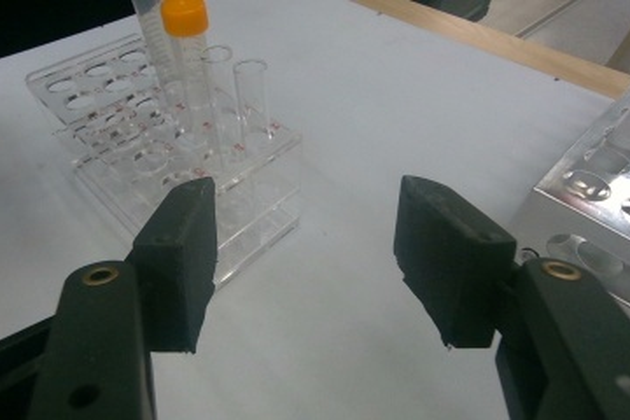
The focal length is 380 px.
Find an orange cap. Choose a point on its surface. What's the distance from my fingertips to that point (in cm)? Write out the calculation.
Where the fingertips would meet: pixel (309, 232), depth ≈ 11.2 cm
Orange cap: pixel (182, 18), depth ≈ 16.9 cm
Forward = object depth - fingertip depth = 16.9 - 11.2 = 5.7 cm
Right of the fingertips ≈ -5.2 cm
Down from the fingertips ≈ -9.2 cm
Distance = sqrt(forward^2 + right^2 + down^2) = sqrt(5.7^2 + (-5.2)^2 + (-9.2)^2) = 12.0 cm
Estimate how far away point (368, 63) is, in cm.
36.8
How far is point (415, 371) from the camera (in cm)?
18.4
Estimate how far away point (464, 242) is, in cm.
7.5
